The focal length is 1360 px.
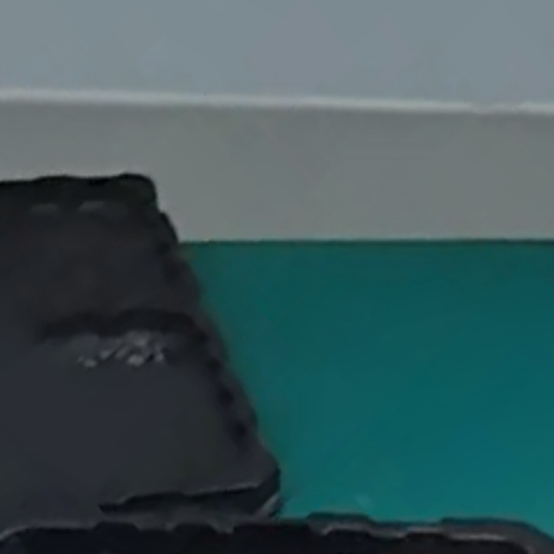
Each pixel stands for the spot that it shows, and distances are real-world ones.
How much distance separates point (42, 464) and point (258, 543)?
0.806 feet

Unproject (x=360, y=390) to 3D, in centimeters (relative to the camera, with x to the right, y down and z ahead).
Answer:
(7.0, 9.5, 114.1)

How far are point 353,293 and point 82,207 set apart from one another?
0.798 ft

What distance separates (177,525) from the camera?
67.9cm

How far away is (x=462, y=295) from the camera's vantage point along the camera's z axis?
1.17 metres

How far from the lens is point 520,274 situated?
1166 millimetres

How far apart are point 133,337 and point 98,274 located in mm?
81

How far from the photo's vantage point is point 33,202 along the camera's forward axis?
3.939 ft

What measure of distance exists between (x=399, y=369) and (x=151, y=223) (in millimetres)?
241

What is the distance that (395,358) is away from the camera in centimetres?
115.5

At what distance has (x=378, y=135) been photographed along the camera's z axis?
2337mm

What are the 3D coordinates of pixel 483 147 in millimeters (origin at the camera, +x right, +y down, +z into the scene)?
(344, -216, 2275)

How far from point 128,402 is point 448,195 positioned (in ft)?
4.88

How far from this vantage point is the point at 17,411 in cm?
91.3

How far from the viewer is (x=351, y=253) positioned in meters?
1.16

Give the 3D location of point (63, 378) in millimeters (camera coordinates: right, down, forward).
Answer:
(-147, 71, 954)

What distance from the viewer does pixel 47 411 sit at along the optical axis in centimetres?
92.0

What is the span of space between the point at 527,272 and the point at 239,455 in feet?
1.33
